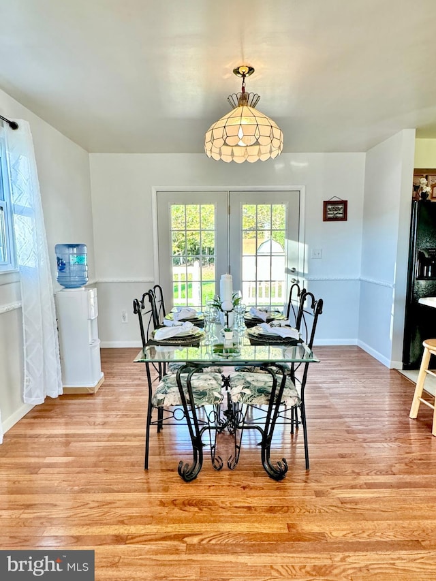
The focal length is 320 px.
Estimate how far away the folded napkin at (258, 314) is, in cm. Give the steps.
Opposite edges: (249, 310), (267, 316)
Physical size ≈ 15.3 cm
Size in pixels = sqrt((267 - 249)^2 + (316 - 310)^2) = 19 px
Depth = focal length * physical size / size in pixels = 320 * 15.3 / 19 = 257.7 cm
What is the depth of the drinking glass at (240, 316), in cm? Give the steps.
Opposite edges: (240, 301), (241, 331)
Physical size ≈ 22.8 cm
Size in pixels = sqrt((241 - 240)^2 + (331 - 301)^2) = 30 px
Depth = focal length * physical size / size in pixels = 320 * 22.8 / 30 = 243.2 cm
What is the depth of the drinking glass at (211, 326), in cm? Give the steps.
Opposite edges: (210, 304), (210, 344)
Physical size ≈ 30.2 cm
Size in pixels = 344 - 304 = 40 px
Depth = focal length * physical size / size in pixels = 320 * 30.2 / 40 = 241.6 cm
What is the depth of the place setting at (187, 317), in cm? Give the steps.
Opposite edges: (165, 315), (204, 323)
Physical size ≈ 31.3 cm
Size in pixels = sqrt((204 - 165)^2 + (323 - 315)^2) = 40 px
Depth = focal length * physical size / size in pixels = 320 * 31.3 / 40 = 250.4 cm
